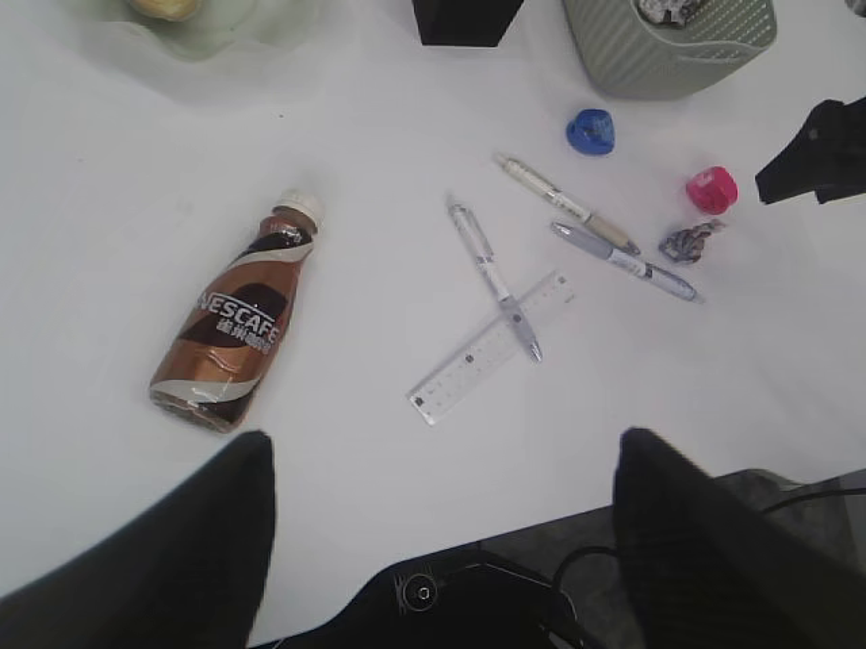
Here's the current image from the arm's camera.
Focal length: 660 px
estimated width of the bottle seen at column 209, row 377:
5.3 centimetres
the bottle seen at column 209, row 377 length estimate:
16.2 centimetres
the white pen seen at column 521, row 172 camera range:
55.0 centimetres
